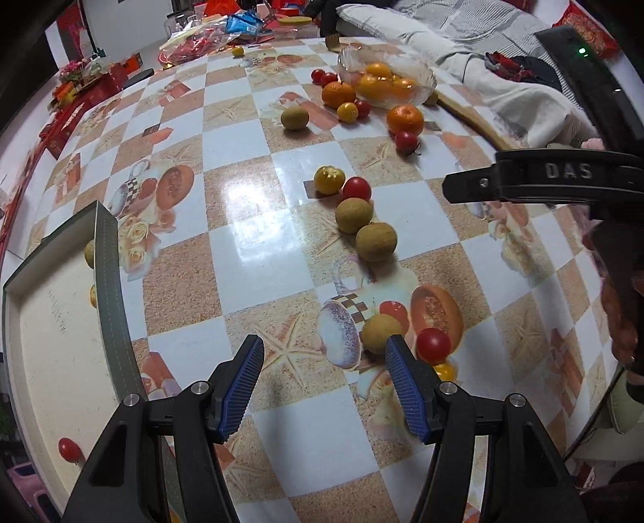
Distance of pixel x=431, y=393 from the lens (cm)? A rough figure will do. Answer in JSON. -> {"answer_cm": 7}
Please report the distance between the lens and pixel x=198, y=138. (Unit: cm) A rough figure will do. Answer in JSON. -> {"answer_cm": 21}
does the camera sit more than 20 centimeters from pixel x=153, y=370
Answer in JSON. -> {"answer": false}
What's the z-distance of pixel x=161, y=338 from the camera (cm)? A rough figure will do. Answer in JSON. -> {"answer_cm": 14}
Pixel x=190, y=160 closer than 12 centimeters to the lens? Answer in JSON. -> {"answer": false}
